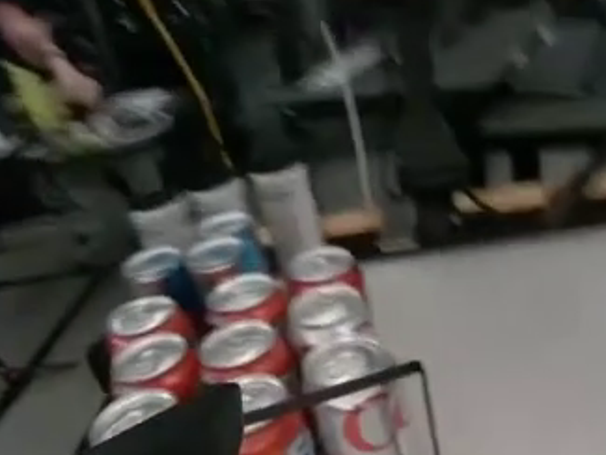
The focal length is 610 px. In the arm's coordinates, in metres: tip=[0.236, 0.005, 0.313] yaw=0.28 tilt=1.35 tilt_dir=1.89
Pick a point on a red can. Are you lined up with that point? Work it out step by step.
Red can: at (325, 265)
Spot straight below the gripper: below the picture
Gap right in the picture ≈ -0.086 m
Gap up in the picture ≈ 0.339 m
Picture right, in the arm's axes = (cos(yaw), sin(yaw)) = (cos(0.28), sin(0.28)) = (0.961, 0.276)
Picture up, in the arm's axes = (-sin(yaw), cos(yaw)) = (-0.276, 0.961)
Move = gap right × picture right + gap up × picture up = -0.086 × (0.961, 0.276) + 0.339 × (-0.276, 0.961) = (-0.176, 0.302) m
Target = tip + move = (0.236, 0.005) + (-0.176, 0.302) = (0.060, 0.307) m
Distance to move = √((-0.176)² + 0.302²) = 0.350 m
Lined up (within 0.02 m)? 0.350 ≥ 0.02, so no
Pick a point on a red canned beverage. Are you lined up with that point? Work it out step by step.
Red canned beverage: at (153, 364)
Spot straight below the gripper: below the picture
Gap right in the picture ≈ -0.194 m
Gap up in the picture ≈ 0.235 m
Picture right, in the arm's axes = (cos(yaw), sin(yaw)) = (cos(0.28), sin(0.28)) = (0.961, 0.276)
Picture up, in the arm's axes = (-sin(yaw), cos(yaw)) = (-0.276, 0.961)
Move = gap right × picture right + gap up × picture up = -0.194 × (0.961, 0.276) + 0.235 × (-0.276, 0.961) = (-0.251, 0.172) m
Target = tip + move = (0.236, 0.005) + (-0.251, 0.172) = (-0.015, 0.177) m
Distance to move = √((-0.251)² + 0.172²) = 0.304 m
Lined up (within 0.02 m)? 0.304 ≥ 0.02, so no
